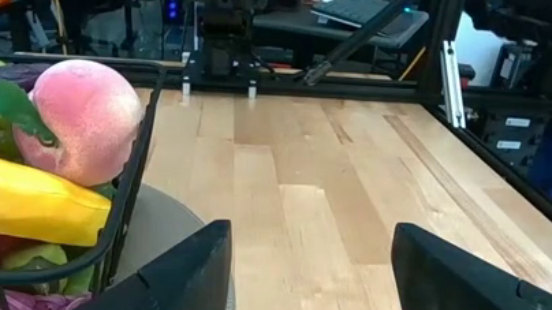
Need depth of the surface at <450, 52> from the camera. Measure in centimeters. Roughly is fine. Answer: Approx. 74 centimetres.
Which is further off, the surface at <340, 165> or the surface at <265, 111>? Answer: The surface at <265, 111>.
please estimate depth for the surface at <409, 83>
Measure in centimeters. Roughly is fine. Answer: Approx. 84 centimetres.
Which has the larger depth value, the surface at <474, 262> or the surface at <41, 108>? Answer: The surface at <41, 108>.
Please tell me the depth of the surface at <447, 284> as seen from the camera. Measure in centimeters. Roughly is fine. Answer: Approx. 8 centimetres.
